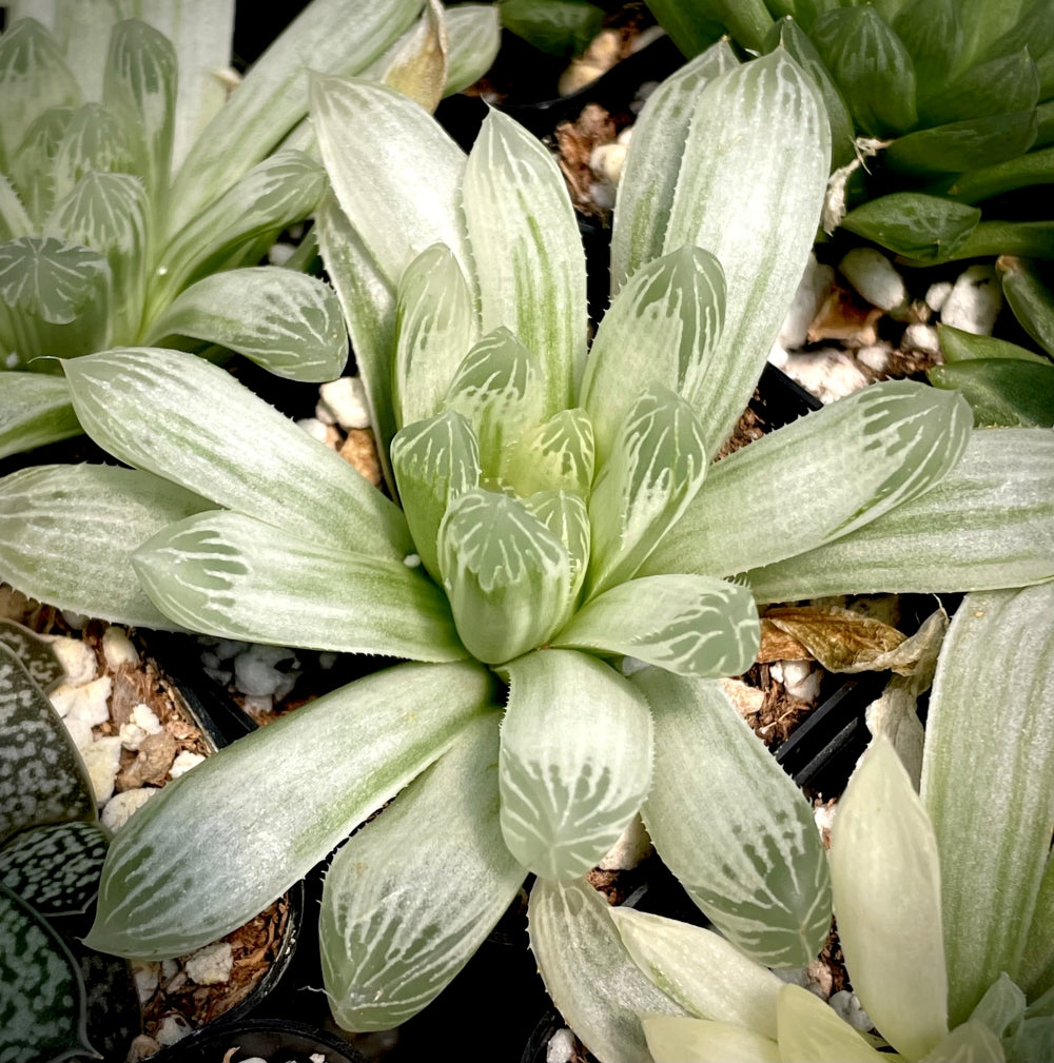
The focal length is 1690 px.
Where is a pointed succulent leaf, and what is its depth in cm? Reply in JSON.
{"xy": [749, 213], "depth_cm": 18.2}
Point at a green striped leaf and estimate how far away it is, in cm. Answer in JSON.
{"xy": [293, 801], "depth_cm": 16.3}
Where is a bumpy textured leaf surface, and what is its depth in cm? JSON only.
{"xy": [391, 902], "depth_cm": 16.1}
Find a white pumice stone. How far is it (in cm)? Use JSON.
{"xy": [973, 301], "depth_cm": 21.4}
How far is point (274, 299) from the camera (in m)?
0.18
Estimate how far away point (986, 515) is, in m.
0.18
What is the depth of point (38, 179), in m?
0.19
